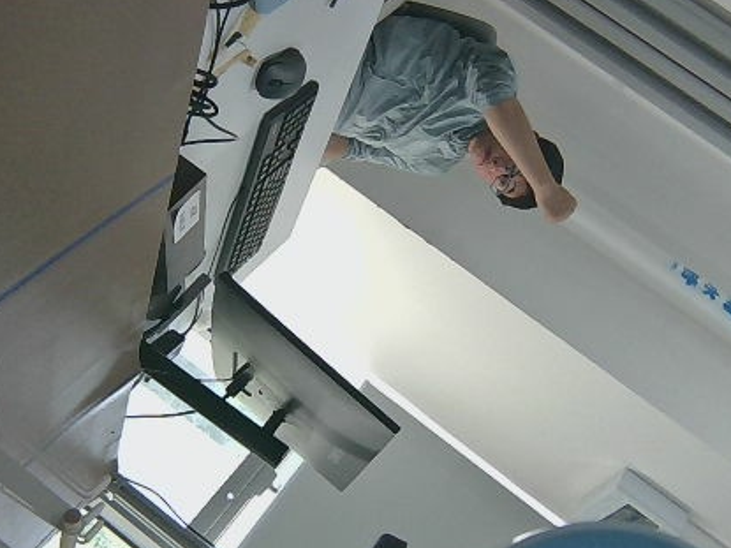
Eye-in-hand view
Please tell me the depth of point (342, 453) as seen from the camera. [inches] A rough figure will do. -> 49 in
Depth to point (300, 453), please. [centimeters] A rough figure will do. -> 143 cm
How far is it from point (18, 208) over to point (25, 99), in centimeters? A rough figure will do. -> 11 cm
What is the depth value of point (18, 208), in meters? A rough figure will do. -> 0.63 m
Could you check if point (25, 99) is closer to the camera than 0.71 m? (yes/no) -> yes
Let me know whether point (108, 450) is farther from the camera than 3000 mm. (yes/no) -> no
